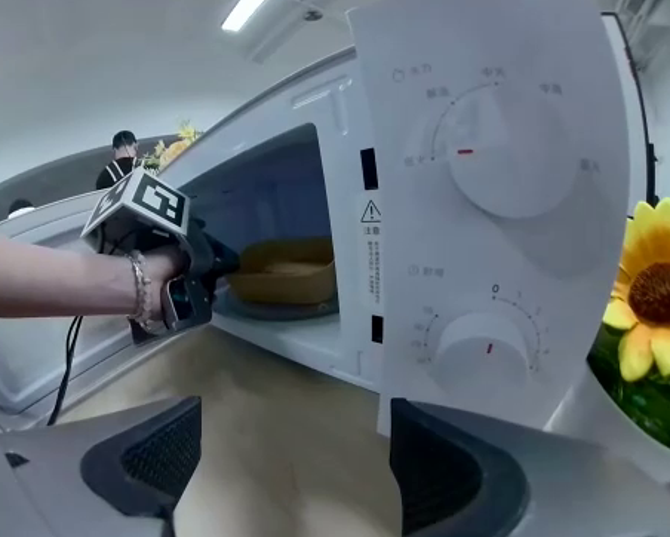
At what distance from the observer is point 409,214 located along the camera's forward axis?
92 mm

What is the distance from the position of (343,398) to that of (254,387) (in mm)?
94

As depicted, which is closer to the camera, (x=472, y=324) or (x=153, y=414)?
(x=153, y=414)

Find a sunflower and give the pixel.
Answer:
[666,297]

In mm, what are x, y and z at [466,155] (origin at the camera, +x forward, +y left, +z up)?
(69, -45, 38)

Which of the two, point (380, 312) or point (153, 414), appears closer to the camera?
point (153, 414)

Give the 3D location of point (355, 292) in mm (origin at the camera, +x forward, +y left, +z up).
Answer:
(154, -14, -17)

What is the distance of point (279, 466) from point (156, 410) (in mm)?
127

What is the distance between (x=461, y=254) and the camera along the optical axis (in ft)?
0.275

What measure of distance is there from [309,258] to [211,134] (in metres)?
0.216

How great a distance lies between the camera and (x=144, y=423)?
0.042m

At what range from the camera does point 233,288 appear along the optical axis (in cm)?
29.2

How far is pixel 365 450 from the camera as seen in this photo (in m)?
0.139

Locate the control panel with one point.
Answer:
(495, 196)

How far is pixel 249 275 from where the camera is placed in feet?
0.895

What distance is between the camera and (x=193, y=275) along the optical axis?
0.589ft

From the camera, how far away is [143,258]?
0.147 m

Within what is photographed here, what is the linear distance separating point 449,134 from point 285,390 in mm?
229

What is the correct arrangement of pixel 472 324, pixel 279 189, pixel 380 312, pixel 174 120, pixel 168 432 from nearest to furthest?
pixel 168 432
pixel 472 324
pixel 380 312
pixel 279 189
pixel 174 120
